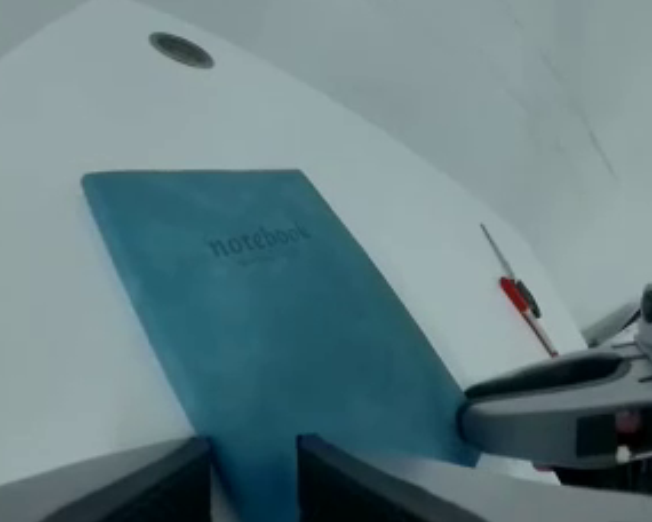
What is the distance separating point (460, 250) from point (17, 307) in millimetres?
411

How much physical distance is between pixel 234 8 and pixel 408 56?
343 millimetres

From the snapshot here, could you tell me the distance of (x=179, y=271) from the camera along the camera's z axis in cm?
13.2

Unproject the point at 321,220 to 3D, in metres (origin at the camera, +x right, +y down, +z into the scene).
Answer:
(-0.002, -0.024, 0.211)

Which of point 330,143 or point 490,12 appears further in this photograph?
point 490,12

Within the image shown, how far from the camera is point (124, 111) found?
0.600ft

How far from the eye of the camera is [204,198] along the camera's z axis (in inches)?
6.28

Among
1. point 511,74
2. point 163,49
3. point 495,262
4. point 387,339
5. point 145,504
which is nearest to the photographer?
point 145,504

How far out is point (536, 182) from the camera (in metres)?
0.95

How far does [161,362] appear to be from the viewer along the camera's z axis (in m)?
0.12

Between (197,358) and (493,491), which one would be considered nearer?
(493,491)

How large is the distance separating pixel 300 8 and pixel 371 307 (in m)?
0.59

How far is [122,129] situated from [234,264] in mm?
113

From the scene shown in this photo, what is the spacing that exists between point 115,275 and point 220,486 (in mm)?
92

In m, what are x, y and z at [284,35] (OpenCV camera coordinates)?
(-0.061, -0.411, 0.564)

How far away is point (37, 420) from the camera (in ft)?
0.24

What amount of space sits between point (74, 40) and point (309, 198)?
22.4 cm

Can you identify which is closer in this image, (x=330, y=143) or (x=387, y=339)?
(x=387, y=339)

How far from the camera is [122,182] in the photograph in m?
0.14

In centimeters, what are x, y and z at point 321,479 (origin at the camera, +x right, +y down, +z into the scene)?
(0.1, 6.5, 9.4)

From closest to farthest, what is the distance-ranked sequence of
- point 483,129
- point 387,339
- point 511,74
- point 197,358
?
point 197,358, point 387,339, point 511,74, point 483,129

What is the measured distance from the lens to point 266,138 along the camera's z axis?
0.894 ft

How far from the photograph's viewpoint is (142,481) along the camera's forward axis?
6.8cm
